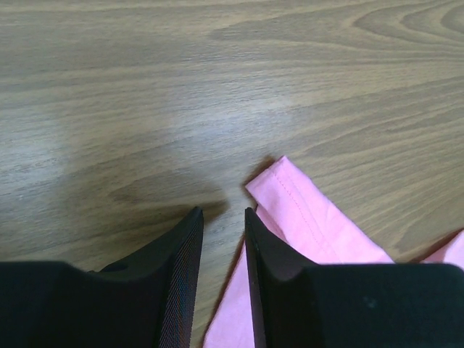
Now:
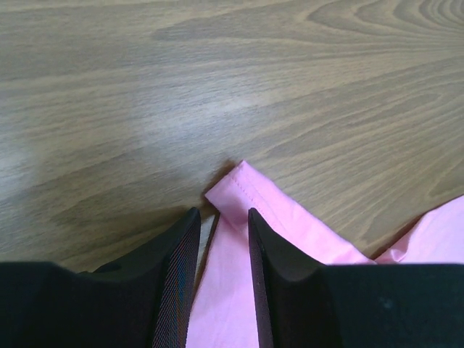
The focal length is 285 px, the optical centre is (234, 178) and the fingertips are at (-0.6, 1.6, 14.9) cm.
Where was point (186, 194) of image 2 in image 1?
[228, 184]
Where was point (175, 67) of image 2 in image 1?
[227, 64]
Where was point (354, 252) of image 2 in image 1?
[386, 259]
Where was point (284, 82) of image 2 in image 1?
[327, 84]
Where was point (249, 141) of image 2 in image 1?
[289, 138]
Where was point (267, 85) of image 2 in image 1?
[311, 86]
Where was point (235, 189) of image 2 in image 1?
[274, 183]
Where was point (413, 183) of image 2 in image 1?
[452, 196]
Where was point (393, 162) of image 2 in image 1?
[432, 171]
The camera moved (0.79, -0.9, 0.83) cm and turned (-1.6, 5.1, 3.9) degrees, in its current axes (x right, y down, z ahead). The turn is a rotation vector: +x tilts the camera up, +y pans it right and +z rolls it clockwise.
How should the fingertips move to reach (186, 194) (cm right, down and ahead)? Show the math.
Same point in image 1: (228, 184)
Lens distortion: small
Without the rotation = (228, 184) rotated by (1.6, -5.1, -3.9) degrees = (203, 177)
Shift in x = 203 - 186 = 17 px
Pixels from centre = 203 - 234 = -31 px
Depth = (focal length * move right - pixels from centre * move ahead) / shift = (285 * 0.79 - (-31) * 0.83) / 17 = (225.15 - (-25.73)) / 17 = 250.88 / 17 = 14.8 cm
Right of the camera = (x - centre x) * depth / focal length = (186 - 234) * 14.8 / 285 = -2.5 cm
Down from the camera = (y - centre y) * depth / focal length = (194 - 178) * 14.8 / 285 = 0.8 cm
From the fingertips = (right, down, depth) - fingertips = (-2.5, 0.8, 14.8) - (-0.6, 1.6, 14.9) = (-1.9, -0.8, -0.1) cm
Between the fingers? yes
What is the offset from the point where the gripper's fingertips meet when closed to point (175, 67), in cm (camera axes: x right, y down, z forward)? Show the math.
Same point in image 1: (227, 64)
Lens distortion: small
Without the rotation = (227, 64) rotated by (1.6, -5.1, -3.9) degrees = (193, 55)
Shift in x = 193 - 175 = 18 px
Pixels from centre = 193 - 234 = -41 px
Depth = (focal length * move right - pixels from centre * move ahead) / shift = (285 * 0.79 - (-41) * 0.83) / 18 = (225.15 - (-34.03)) / 18 = 259.18 / 18 = 14.4 cm
Right of the camera = (x - centre x) * depth / focal length = (175 - 234) * 14.4 / 285 = -3.0 cm
Down from the camera = (y - centre y) * depth / focal length = (67 - 178) * 14.4 / 285 = -5.6 cm
From the fingertips = (right, down, depth) - fingertips = (-3.0, -5.6, 14.4) - (-0.6, 1.6, 14.9) = (-2.4, -7.2, -0.5) cm
Between the fingers? no
